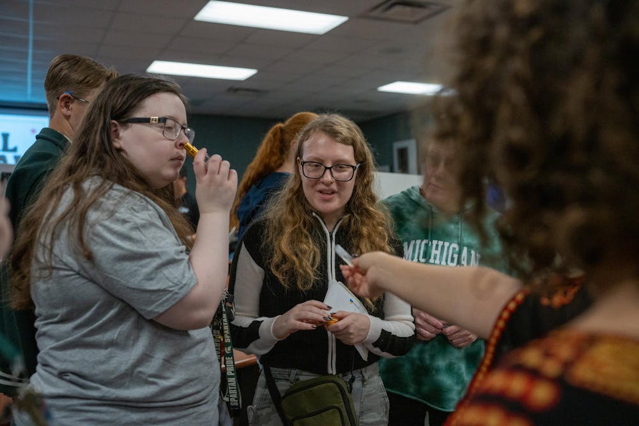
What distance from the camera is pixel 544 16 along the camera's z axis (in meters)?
0.52

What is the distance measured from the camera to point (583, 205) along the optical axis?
0.50m

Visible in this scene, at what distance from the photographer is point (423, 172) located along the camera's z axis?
1.28 meters

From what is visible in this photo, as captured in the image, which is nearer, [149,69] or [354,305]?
[354,305]

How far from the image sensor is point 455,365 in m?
1.67

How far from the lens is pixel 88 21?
5062mm

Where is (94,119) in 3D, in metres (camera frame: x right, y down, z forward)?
(-0.51, -0.21, 1.24)

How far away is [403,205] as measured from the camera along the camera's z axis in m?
1.84

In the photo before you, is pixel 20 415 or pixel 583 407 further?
pixel 20 415

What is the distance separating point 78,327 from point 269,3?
411cm

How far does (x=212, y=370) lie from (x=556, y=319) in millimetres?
771

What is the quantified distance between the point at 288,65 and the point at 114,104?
579 centimetres

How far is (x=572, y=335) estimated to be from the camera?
1.71 feet

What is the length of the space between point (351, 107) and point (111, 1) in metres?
5.60

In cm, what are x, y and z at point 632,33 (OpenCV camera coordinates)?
(27, -15, 47)

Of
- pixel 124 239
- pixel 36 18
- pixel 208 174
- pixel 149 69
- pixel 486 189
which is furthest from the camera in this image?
pixel 149 69

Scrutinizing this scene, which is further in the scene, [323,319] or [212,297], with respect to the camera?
[323,319]

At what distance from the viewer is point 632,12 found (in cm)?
48

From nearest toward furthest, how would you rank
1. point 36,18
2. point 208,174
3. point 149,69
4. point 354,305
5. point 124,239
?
point 124,239
point 208,174
point 354,305
point 36,18
point 149,69

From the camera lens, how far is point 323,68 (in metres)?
6.96

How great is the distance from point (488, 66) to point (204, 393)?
908mm

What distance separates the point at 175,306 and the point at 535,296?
0.66 m

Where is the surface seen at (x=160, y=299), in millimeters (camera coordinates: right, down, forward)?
(-301, 163, 1033)
